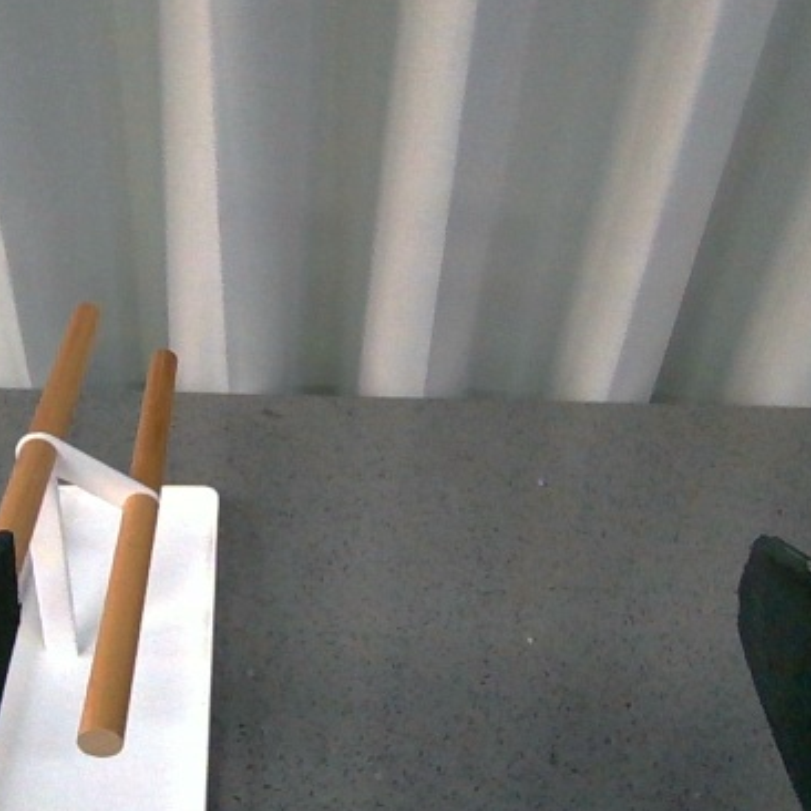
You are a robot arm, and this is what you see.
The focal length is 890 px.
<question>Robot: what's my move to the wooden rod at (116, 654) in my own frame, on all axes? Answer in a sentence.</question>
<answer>The move is 6.6 cm to the left, 15.4 cm down and 13.1 cm forward.</answer>
